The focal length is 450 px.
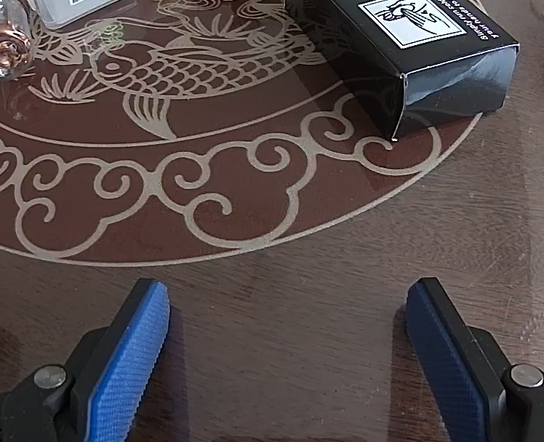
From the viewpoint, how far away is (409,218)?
142 mm

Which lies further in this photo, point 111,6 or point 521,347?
point 111,6

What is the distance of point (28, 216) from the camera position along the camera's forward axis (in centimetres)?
14.6

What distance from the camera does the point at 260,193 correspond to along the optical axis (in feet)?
0.489

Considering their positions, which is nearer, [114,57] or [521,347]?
[521,347]

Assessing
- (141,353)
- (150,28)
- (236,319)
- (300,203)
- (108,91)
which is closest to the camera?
(141,353)

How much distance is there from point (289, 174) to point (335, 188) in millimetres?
17

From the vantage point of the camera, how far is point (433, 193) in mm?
147

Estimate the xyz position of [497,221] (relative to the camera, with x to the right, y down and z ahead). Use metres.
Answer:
(0.077, 0.002, 0.140)

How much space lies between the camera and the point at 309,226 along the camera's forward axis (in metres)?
0.142

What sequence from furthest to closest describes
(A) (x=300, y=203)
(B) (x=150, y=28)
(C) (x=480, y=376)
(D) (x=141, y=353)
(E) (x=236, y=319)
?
1. (B) (x=150, y=28)
2. (A) (x=300, y=203)
3. (E) (x=236, y=319)
4. (D) (x=141, y=353)
5. (C) (x=480, y=376)

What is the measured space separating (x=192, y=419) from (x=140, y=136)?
105 millimetres

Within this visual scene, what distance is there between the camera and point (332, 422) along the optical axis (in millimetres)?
109

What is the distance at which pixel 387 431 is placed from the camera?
107 millimetres

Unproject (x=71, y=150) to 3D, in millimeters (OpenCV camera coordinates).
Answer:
(-79, -26, 162)

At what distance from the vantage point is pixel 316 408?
0.112 meters

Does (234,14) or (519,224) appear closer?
(519,224)

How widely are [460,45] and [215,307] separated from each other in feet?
0.393

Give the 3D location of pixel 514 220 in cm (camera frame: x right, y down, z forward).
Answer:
(8.4, 0.2, 13.9)

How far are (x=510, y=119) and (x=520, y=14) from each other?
0.328 ft

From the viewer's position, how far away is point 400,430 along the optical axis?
0.351ft

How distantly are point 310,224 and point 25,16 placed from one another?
178 mm

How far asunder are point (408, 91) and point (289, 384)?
98 millimetres
